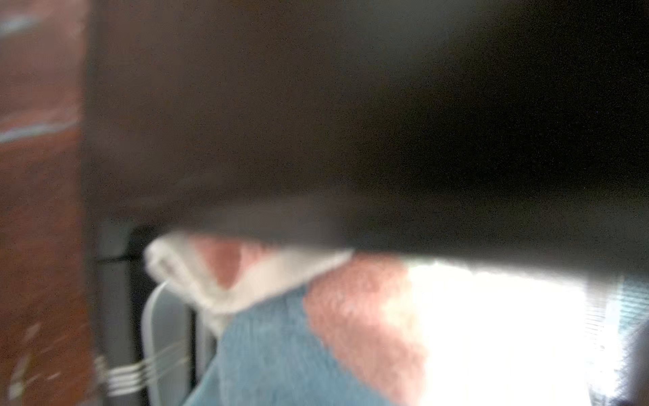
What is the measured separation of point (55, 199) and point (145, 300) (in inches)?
1.60

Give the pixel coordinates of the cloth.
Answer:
(281, 351)

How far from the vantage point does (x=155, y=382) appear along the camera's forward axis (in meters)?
0.071

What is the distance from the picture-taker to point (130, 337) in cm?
6.7

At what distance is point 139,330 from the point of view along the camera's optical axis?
0.069 meters

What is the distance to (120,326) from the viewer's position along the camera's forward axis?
0.066 meters

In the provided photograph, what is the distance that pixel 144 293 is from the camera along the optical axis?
71mm

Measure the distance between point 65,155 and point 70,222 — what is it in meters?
0.020

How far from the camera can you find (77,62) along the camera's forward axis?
7.4cm

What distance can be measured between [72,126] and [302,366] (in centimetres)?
9.9

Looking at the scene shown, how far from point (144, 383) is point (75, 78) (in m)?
0.093

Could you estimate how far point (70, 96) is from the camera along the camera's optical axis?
0.073m

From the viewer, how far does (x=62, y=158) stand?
72mm

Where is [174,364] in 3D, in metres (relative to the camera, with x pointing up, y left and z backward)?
(-0.051, 0.049, -0.076)

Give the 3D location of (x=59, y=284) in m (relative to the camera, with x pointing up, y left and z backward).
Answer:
(-0.024, 0.084, -0.072)
